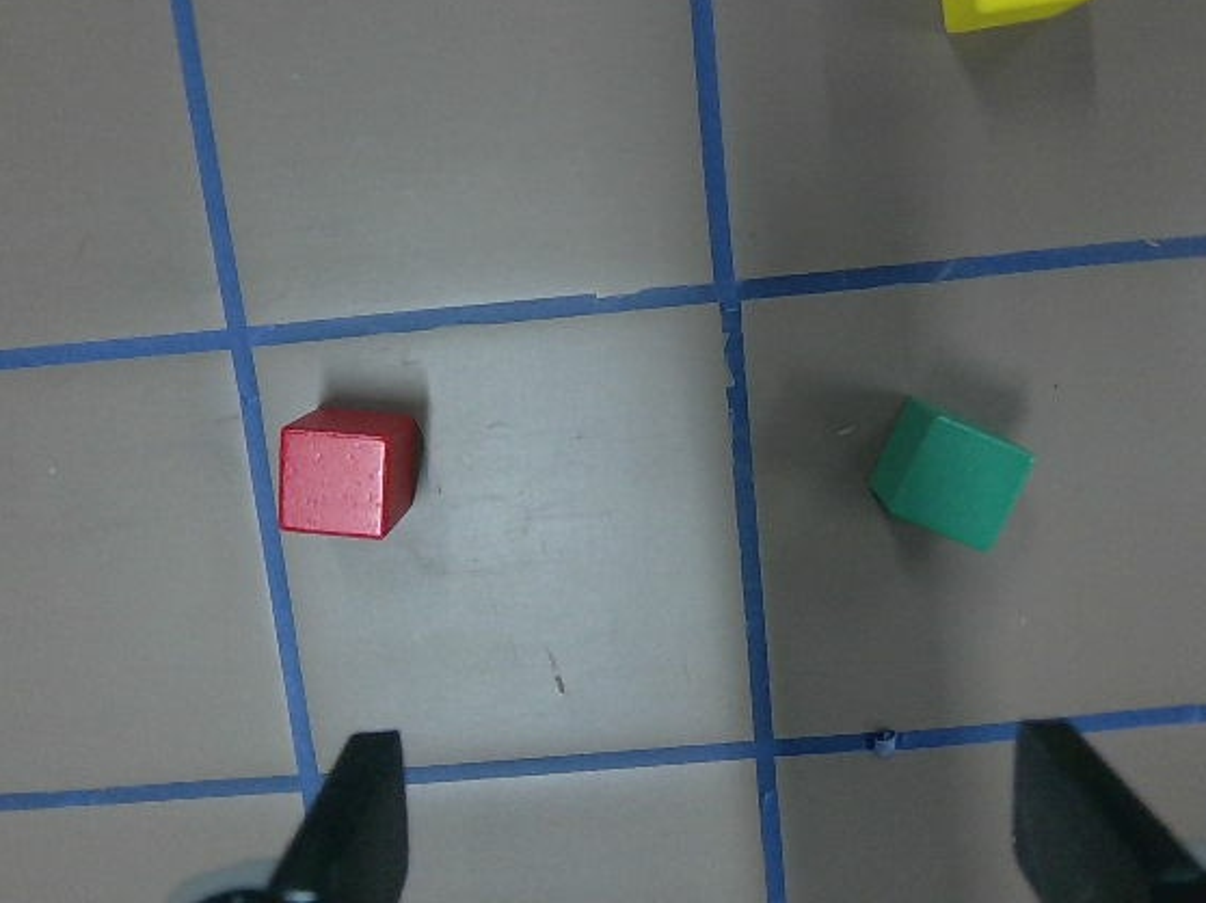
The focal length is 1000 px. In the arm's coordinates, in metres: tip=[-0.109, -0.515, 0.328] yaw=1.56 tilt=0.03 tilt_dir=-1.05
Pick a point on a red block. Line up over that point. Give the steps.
Red block: pixel (346, 472)
Where the gripper would land: (671, 418)
Error right in the picture: about -0.147 m
Error up in the picture: about -0.014 m
Picture right, in the arm's axes = (cos(yaw), sin(yaw)) = (cos(1.56), sin(1.56)) = (0.011, 1.000)
Picture up, in the arm's axes = (-sin(yaw), cos(yaw)) = (-1.000, 0.011)
Move = error right * picture right + error up * picture up = -0.147 * (0.011, 1.000) + (-0.014) * (-1.000, 0.011) = (0.012, -0.147) m
Goal = tip + move = (-0.109, -0.515) + (0.012, -0.147) = (-0.097, -0.662) m
Length of the move = sqrt(0.012^2 + (-0.147)^2) = 0.147 m
Already lined up (within 0.02 m)? 0.147 >= 0.02, so no
